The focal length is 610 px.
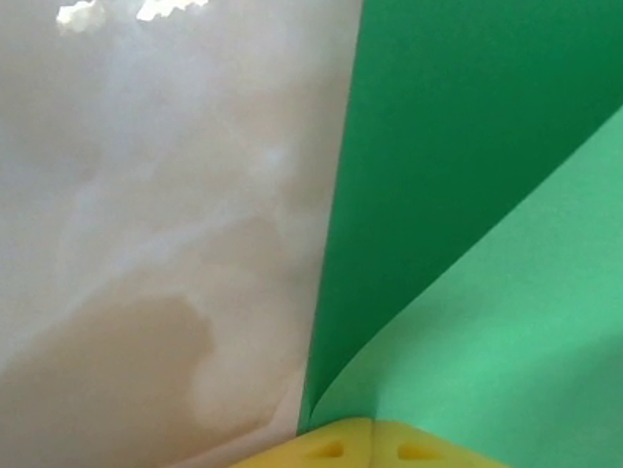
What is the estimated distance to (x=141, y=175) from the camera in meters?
0.063

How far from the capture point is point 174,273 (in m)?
0.069

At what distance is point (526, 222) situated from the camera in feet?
0.307

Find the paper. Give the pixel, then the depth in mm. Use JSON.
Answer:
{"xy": [547, 147], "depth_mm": 90}

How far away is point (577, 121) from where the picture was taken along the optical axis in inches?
3.61

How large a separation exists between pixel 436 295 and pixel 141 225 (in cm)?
4.4

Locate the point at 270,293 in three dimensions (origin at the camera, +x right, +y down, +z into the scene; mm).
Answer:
(-5, 7, 76)

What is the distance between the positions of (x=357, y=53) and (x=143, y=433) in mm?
51

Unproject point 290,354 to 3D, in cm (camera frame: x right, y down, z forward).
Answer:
(-0.3, 1.6, 8.1)

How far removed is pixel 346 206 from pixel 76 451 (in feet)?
0.136

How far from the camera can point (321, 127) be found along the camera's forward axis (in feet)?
0.239

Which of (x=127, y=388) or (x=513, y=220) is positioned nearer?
(x=127, y=388)

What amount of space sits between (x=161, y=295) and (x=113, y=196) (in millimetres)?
13

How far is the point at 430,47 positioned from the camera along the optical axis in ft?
0.244

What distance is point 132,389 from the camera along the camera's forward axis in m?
0.070

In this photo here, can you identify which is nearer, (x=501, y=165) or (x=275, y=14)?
(x=275, y=14)

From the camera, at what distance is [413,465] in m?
0.074

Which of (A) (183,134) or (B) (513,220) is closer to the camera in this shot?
(A) (183,134)
